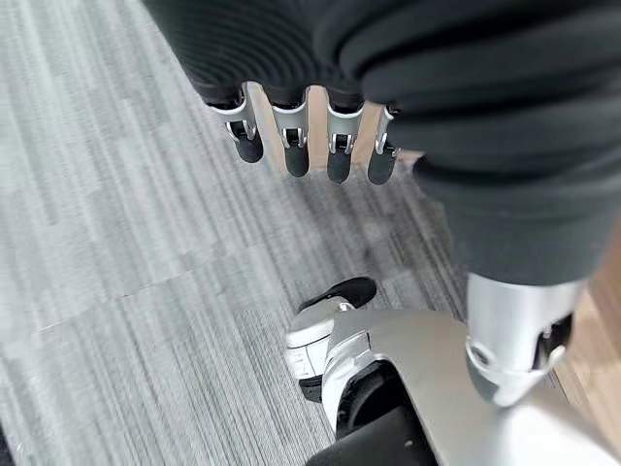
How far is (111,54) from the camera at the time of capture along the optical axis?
0.724 m

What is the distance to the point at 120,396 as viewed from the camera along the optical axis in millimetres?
628

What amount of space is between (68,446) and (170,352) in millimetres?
268

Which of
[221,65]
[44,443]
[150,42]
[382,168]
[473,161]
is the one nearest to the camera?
[473,161]

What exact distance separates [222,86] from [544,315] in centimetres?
11.0

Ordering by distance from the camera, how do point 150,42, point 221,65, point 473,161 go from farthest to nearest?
1. point 150,42
2. point 221,65
3. point 473,161

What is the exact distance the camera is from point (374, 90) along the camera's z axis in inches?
2.51

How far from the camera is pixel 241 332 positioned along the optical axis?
657mm

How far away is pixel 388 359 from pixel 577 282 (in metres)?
0.119

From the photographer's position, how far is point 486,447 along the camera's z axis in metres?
0.103

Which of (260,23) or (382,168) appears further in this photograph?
(382,168)

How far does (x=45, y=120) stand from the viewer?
698mm

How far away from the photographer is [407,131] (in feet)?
0.210

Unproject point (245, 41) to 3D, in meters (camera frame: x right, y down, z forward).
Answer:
(-0.017, -0.048, 0.069)

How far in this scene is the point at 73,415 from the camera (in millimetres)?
618

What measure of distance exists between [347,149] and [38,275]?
0.804 m

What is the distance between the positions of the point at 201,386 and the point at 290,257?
0.330 m

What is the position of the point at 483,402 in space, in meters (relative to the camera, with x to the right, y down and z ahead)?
(0.062, 0.057, 0.113)

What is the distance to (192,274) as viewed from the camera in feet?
2.192

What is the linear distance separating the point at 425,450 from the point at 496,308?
0.248ft

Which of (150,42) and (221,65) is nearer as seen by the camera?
(221,65)

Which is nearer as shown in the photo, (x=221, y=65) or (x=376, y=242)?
(x=221, y=65)

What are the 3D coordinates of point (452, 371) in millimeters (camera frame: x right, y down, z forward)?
(60, 54, 135)
